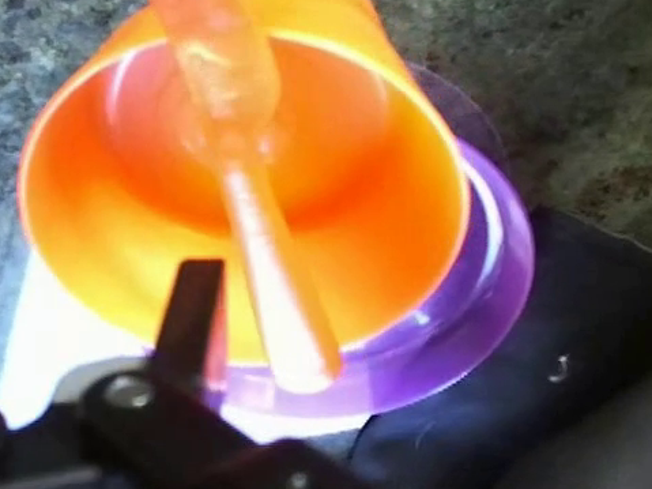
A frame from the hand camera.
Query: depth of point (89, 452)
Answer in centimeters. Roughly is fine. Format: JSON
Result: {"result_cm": 11}
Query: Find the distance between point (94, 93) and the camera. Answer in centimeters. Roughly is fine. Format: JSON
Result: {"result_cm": 26}
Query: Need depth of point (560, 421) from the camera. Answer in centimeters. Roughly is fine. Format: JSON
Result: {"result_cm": 53}
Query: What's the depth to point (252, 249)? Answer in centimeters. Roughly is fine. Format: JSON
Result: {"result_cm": 26}
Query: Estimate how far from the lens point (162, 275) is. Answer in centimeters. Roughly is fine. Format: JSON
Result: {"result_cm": 30}
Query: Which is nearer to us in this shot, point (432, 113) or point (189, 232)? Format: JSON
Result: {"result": "point (432, 113)"}
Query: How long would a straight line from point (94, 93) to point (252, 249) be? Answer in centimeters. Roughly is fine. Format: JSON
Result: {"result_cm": 6}
